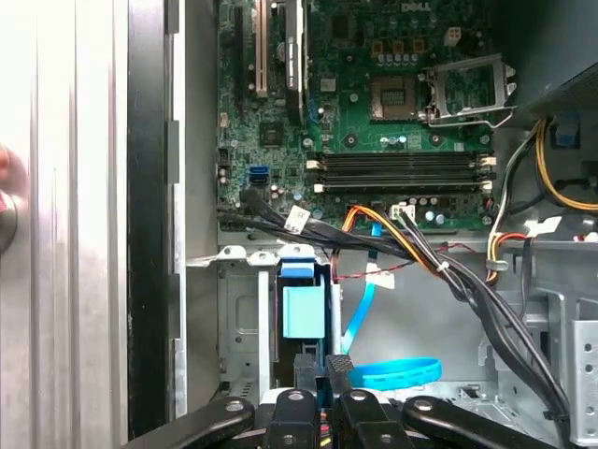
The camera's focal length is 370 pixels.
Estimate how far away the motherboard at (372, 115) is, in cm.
32.1
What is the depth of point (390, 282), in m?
0.284
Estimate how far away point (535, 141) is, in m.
0.306
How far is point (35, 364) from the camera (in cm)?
35.8
